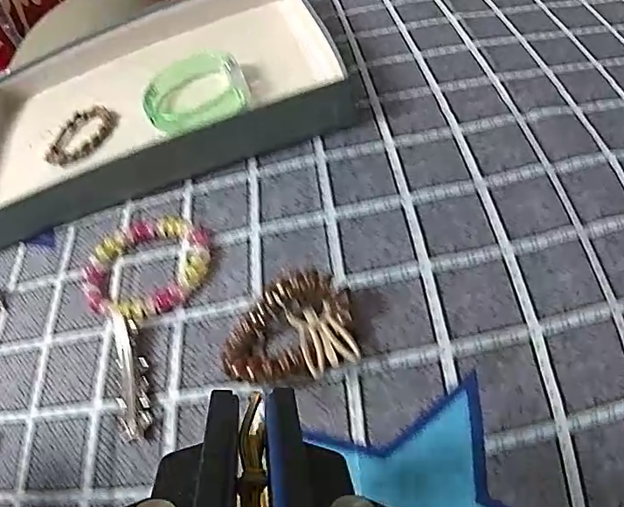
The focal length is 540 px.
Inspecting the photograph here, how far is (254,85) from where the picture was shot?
357 mm

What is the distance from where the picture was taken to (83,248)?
0.970ft

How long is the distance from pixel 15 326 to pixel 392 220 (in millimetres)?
214

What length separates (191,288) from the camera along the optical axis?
25.8 centimetres

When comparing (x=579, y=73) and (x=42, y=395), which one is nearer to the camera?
(x=42, y=395)

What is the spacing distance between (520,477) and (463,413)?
0.03 metres

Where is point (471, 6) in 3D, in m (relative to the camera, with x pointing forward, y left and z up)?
(0.376, -0.129, 0.191)

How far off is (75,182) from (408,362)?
0.21m

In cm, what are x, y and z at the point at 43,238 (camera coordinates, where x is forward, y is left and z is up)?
(31.0, 16.9, 1.1)

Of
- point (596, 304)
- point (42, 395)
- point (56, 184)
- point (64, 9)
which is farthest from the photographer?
point (64, 9)

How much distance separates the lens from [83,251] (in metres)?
0.29

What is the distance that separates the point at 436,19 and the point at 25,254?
33.4cm

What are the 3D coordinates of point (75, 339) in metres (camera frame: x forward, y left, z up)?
(0.254, 0.120, -0.044)

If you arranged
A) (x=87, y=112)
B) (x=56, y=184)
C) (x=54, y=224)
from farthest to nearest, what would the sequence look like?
(x=87, y=112), (x=54, y=224), (x=56, y=184)

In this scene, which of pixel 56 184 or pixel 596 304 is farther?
pixel 56 184

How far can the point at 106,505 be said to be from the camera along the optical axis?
19.5 centimetres

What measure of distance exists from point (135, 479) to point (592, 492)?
0.18 meters

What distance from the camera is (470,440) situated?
187 mm

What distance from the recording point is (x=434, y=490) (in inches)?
7.01

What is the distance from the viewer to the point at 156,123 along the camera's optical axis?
343 millimetres

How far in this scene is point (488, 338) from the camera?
211 millimetres

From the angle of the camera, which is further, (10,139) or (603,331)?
(10,139)

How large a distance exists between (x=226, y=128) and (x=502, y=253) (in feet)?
0.52
